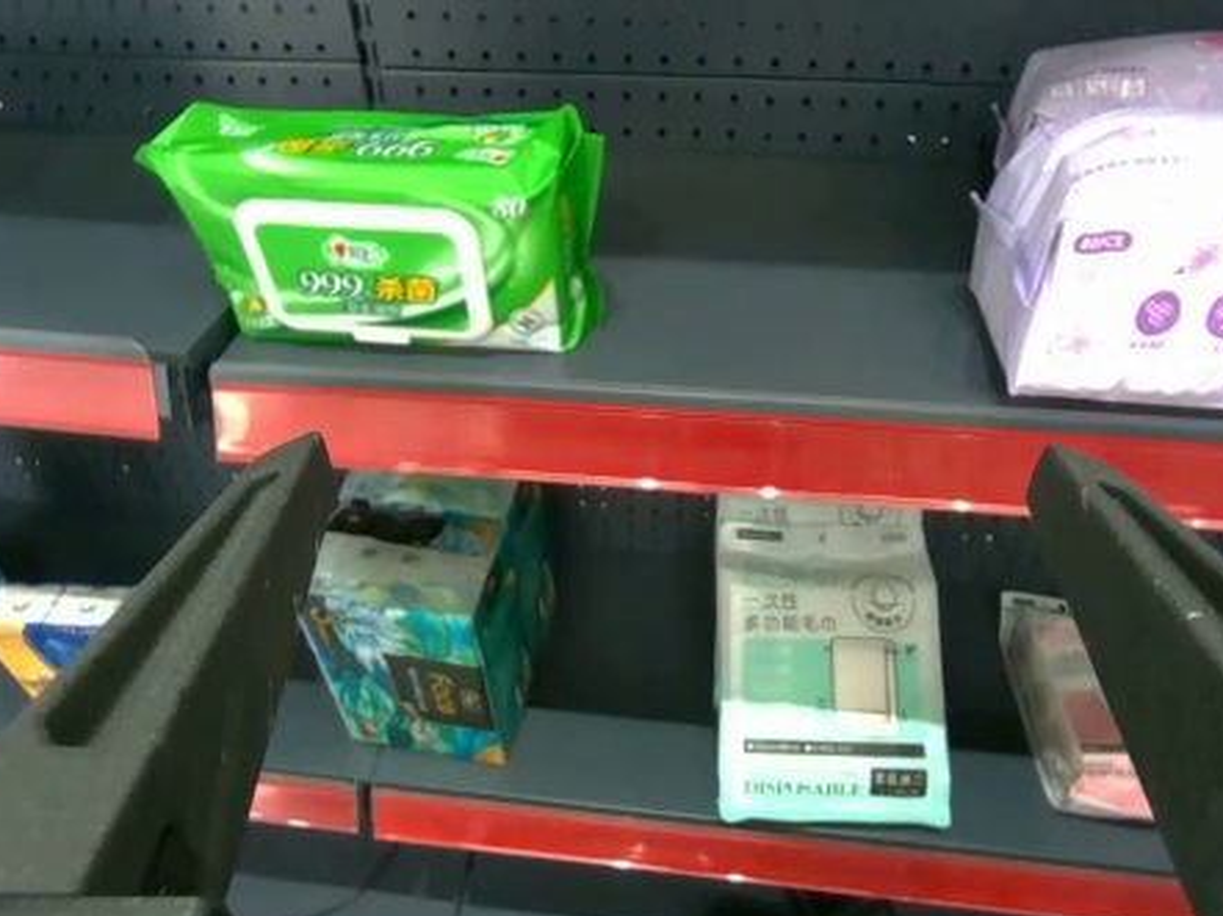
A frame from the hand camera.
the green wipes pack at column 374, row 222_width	10.8 cm
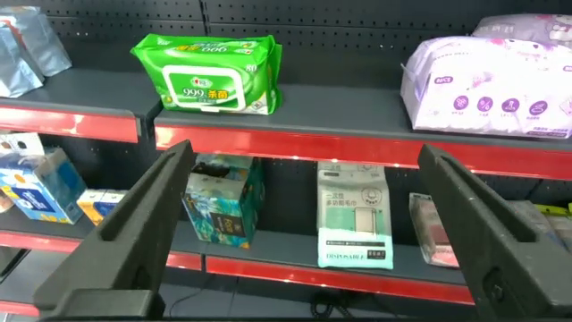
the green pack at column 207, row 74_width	10.7 cm
